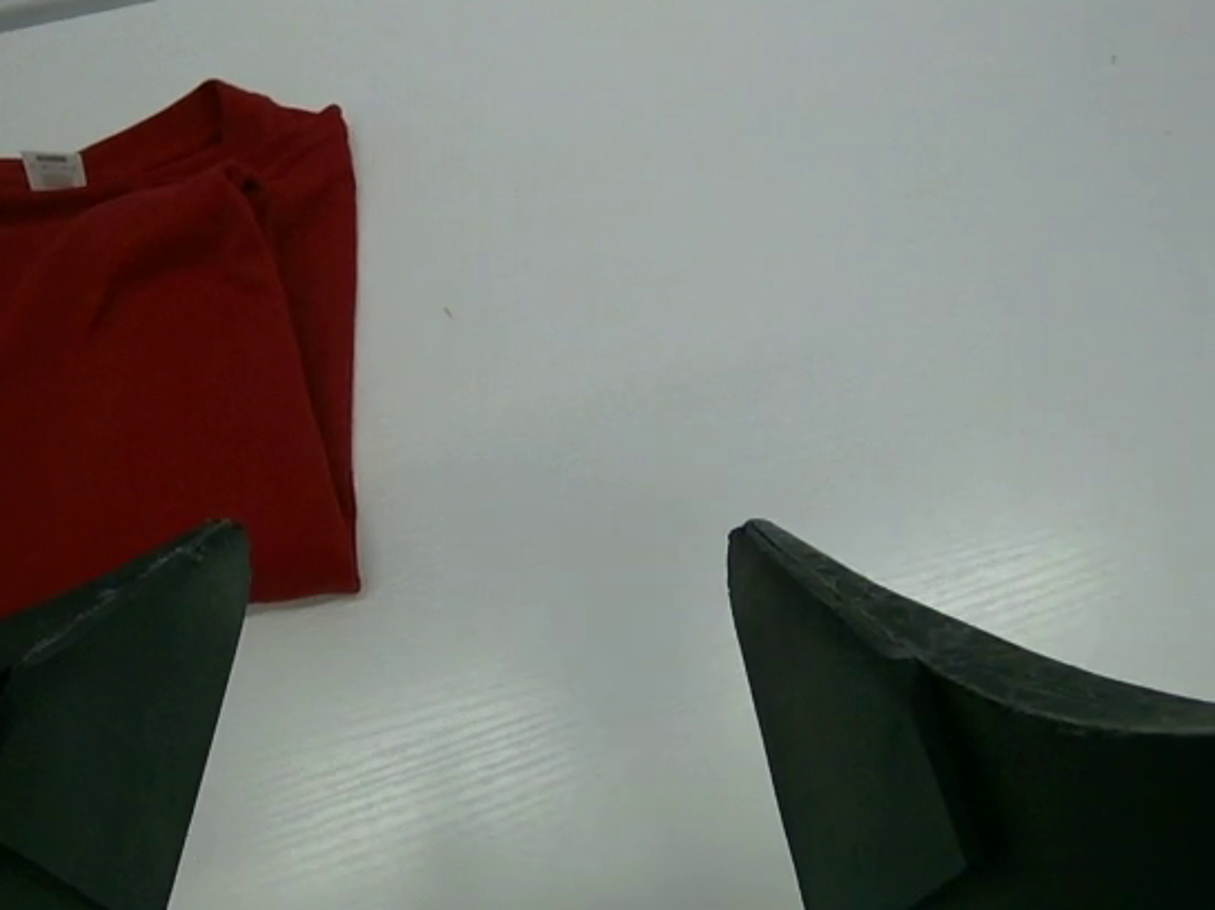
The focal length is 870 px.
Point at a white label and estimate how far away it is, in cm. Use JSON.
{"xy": [52, 172], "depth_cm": 40.8}
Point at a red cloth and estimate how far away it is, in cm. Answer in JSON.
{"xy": [56, 379], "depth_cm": 35.0}
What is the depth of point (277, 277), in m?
0.36
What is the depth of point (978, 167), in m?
0.41
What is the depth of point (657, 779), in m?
0.30
